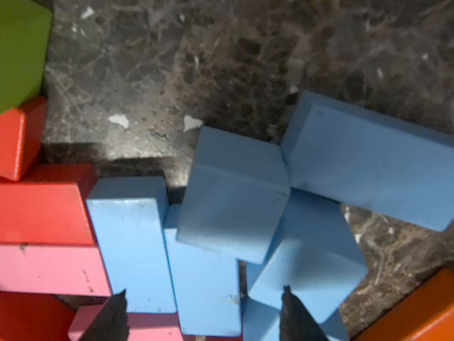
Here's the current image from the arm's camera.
### If the pink brick @ (22, 267) moves right, does it get farther from the gripper?
no

### If the robot picked up the pink brick @ (22, 267) and set it down at the light blue block @ (238, 189), would the object move farther from the camera or closer to the camera?
closer

### Is the robot hand farther left than the light blue block @ (238, 189)?
yes

### As seen in this image, should the gripper go up or down to move away from the light blue block @ (238, 189)?
down

### The pink brick @ (22, 267) remains still. In the picture, must the light blue block @ (238, 189) travel down or up to get to it?
down

